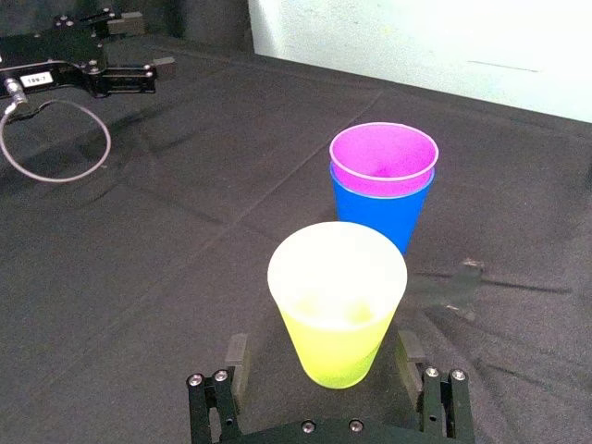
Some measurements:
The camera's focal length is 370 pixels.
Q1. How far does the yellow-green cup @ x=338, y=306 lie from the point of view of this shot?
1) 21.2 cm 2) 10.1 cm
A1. 1

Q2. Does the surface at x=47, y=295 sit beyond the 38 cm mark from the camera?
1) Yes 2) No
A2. 2

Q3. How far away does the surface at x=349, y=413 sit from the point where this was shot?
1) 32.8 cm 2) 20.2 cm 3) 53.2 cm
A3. 2

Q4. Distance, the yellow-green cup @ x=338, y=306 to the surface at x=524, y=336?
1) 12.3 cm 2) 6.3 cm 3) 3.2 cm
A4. 1

